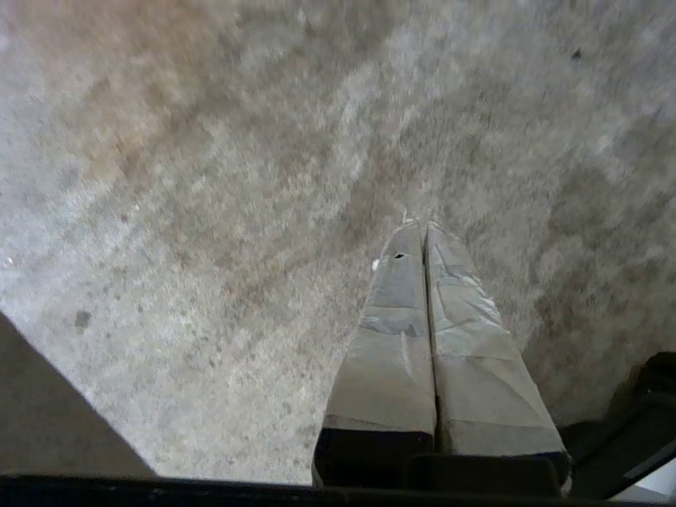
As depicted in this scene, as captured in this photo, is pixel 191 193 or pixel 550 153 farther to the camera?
pixel 191 193

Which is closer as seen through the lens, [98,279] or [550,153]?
[550,153]

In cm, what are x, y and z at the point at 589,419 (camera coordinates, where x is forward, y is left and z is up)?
(54.0, -31.6, -20.9)

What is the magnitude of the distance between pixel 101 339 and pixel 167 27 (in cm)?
39.4

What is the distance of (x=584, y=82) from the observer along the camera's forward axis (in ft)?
1.698

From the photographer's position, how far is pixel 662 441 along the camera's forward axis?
30.6 cm

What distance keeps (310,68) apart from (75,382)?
0.495 metres

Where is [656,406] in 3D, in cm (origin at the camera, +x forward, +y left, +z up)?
(33.7, -25.4, -12.2)

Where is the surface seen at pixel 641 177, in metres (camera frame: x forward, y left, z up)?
(0.516, -0.365, 0.091)

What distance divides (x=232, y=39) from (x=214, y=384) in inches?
16.71

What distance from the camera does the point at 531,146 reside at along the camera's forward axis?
52.9 cm

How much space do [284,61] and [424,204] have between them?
24.0 cm

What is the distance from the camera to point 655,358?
1.628ft

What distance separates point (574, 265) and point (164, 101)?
1.768 ft

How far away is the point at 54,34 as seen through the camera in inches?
23.00

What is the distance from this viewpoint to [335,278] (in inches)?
22.13

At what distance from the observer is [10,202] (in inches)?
23.71

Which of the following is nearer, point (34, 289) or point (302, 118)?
point (302, 118)

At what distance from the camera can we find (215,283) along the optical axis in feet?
1.896

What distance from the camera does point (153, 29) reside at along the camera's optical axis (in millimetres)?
571

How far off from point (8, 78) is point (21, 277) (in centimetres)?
24.5
